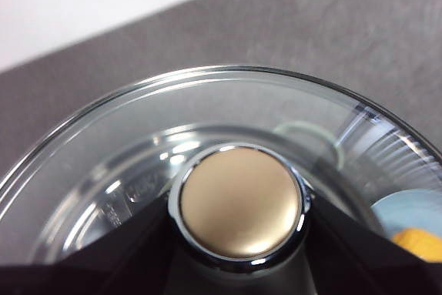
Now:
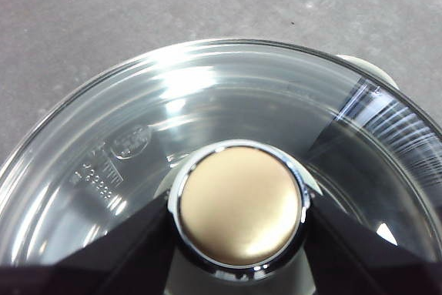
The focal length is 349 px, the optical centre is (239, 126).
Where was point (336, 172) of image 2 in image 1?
hidden
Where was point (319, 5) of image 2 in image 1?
hidden
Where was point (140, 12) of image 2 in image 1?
hidden
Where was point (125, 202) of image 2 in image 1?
hidden
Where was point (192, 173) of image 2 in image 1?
moved
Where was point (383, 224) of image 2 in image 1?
hidden
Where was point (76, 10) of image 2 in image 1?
[95, 81]
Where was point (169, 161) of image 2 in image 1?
hidden
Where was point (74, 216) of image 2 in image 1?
hidden
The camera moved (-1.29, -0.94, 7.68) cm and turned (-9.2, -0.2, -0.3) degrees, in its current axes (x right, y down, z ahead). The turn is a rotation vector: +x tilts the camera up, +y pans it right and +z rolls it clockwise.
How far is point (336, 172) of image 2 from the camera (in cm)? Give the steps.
In image 1: hidden, so can't triangulate
Estimated depth ≈ 18.1 cm
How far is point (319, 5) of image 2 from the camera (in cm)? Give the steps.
In image 1: hidden, so can't triangulate
Estimated depth ≈ 44.2 cm
